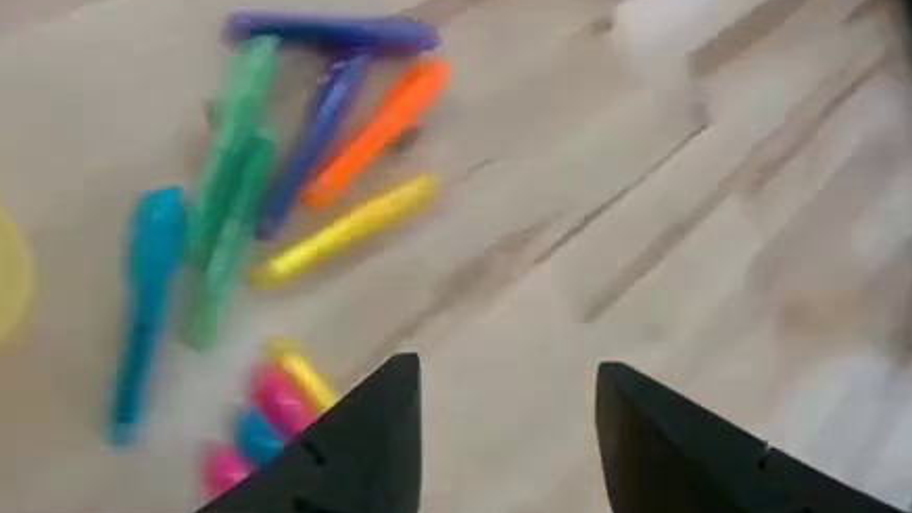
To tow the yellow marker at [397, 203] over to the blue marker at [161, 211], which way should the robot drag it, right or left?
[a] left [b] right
a

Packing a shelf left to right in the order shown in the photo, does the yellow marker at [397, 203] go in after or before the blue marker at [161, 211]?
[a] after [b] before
a

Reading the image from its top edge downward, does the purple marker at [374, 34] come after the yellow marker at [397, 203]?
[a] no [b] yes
a

